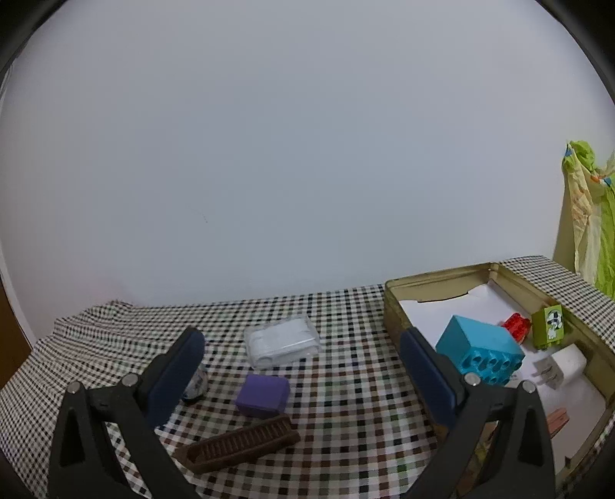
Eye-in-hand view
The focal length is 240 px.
Q: Find the distance between the shallow gold-coloured metal tin at [434, 282] and the camera.
A. 26.6 cm
B. 11.5 cm
C. 17.5 cm
A: A
Q: Tell which is farther away: the checkered tablecloth at [346, 403] or point [373, 168].
A. point [373, 168]
B. the checkered tablecloth at [346, 403]
A: A
Q: Point [136, 305] is how far from the camera?
A. 26.8 cm
B. 38.9 cm
A: B
